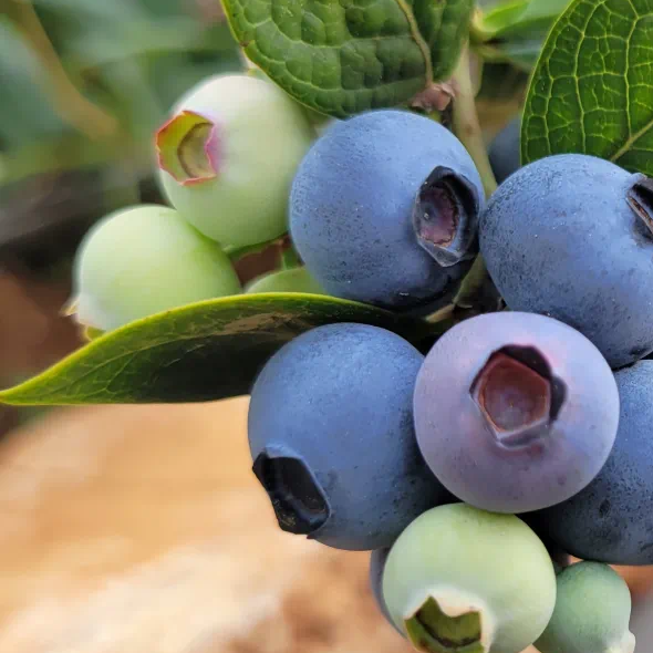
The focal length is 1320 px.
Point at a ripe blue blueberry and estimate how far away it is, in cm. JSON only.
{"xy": [342, 436], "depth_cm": 9.6}
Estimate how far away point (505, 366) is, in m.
0.090
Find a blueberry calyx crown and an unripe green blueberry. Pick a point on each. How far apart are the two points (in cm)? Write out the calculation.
Blueberry calyx crown: at (517, 395), depth ~ 9.2 cm
Unripe green blueberry: at (468, 586), depth ~ 9.2 cm
Gap across the image ~ 1.4 cm
Depth gap = 9.2 - 9.2 = 0.0 cm
Distance = sqrt(gap across the image**2 + depth gap**2) = sqrt(1.4**2 + 0.0**2) = 1.4 cm
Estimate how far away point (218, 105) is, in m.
0.107
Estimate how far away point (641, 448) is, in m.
0.097
